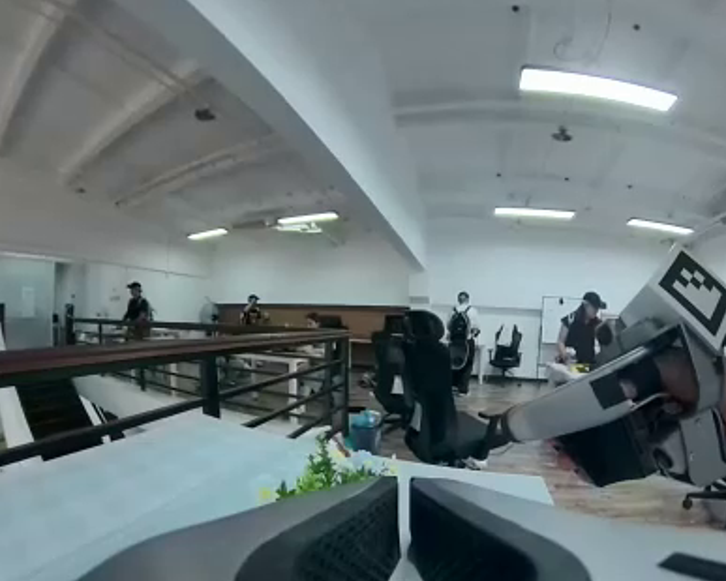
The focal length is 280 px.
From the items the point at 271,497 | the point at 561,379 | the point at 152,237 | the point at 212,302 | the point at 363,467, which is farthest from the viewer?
the point at 212,302

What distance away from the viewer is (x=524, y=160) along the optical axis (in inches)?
139.30

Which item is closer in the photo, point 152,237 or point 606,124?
point 606,124

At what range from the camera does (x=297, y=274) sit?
606.9cm

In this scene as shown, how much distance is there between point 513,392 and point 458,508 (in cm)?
507.6

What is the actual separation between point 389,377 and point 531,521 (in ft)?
8.10

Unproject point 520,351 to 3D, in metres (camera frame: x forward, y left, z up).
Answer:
(4.719, -2.942, -1.085)

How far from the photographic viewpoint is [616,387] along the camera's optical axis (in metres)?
0.12

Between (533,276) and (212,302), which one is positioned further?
(212,302)

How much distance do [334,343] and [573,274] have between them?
471.0 cm

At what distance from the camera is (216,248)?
261.95 inches

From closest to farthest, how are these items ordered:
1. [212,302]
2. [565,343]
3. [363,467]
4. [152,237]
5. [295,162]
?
[363,467], [565,343], [295,162], [152,237], [212,302]

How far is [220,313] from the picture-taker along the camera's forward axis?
6.49 metres

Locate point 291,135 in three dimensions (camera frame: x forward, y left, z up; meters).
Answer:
(1.756, 0.463, 0.988)

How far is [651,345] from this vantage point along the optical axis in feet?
0.42

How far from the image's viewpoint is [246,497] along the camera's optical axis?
433 mm

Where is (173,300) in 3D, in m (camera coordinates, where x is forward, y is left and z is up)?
(5.797, 4.134, -0.109)

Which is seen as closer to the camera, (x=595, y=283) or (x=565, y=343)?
(x=565, y=343)

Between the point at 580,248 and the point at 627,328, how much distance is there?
19.173 ft

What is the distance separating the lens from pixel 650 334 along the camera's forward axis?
13.4cm

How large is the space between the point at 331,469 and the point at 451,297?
17.151 ft

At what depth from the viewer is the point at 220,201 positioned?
5.38 m

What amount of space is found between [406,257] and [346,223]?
1.73m
